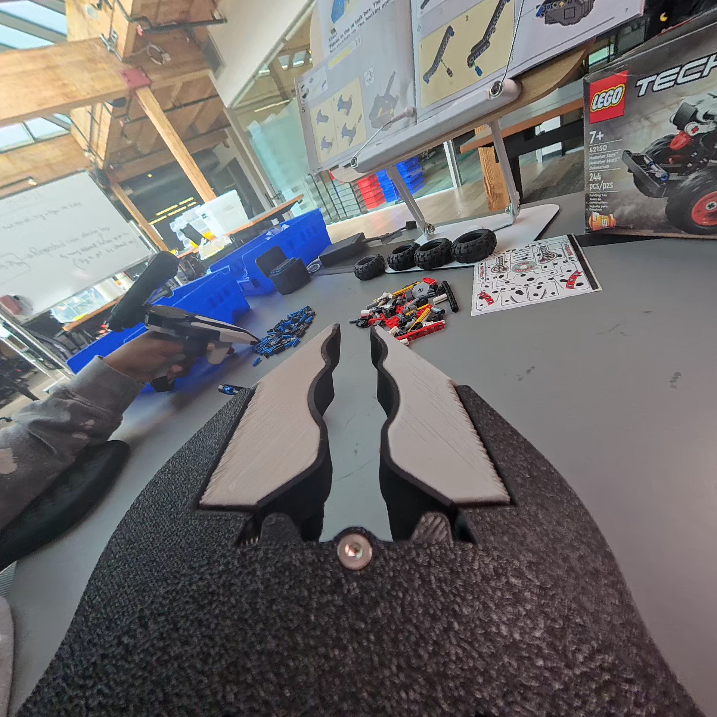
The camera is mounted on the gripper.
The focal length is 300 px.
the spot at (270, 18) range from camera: 379.4 centimetres
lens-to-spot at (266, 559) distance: 5.1 centimetres
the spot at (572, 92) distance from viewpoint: 136.2 centimetres
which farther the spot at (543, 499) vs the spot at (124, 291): the spot at (124, 291)
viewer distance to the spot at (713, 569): 11.3 centimetres
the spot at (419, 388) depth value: 9.5 centimetres
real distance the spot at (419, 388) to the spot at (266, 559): 6.1 centimetres
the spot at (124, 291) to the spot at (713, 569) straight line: 325.9 centimetres
